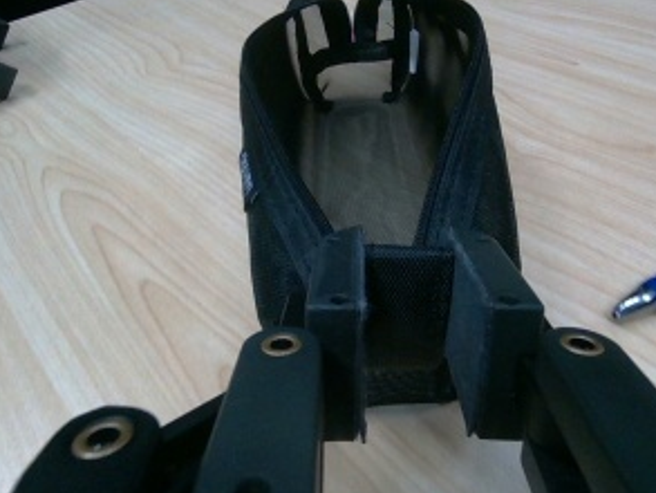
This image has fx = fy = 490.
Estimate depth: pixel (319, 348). 7.3cm or so.
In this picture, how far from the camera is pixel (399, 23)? 25.0cm from the camera.
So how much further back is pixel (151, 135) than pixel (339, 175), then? Roughly 4.7cm.
